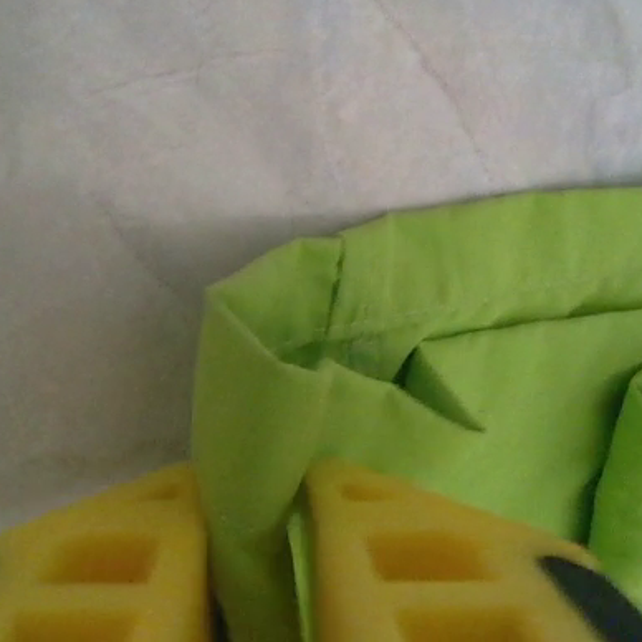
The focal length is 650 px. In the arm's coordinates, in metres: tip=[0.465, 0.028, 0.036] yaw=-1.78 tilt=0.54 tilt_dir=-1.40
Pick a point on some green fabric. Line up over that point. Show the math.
Green fabric: pixel (258, 512)
Spot straight below the gripper: (262, 492)
Gap right in the image ≈ -0.008 m
Gap up in the image ≈ 0.009 m (as if seen from straight overhead; perspective puts the point's pixel below the landing spot)
Image right, in the arm's axes = (cos(yaw), sin(yaw)) = (cos(-1.78), sin(-1.78)) = (-0.208, -0.978)
Image up, in the arm's axes = (-sin(yaw), cos(yaw)) = (0.978, -0.208)
Move = gap right · image right + gap up · image up = -0.008 · (-0.208, -0.978) + 0.009 · (0.978, -0.208) = (0.010, 0.006) m
New position = tip + move = (0.465, 0.028) + (0.010, 0.006) = (0.475, 0.034) m
Length of the move = √(0.010² + 0.006²) = 0.012 m
Lined up already (within 0.02 m)? 0.012 < 0.02, so yes
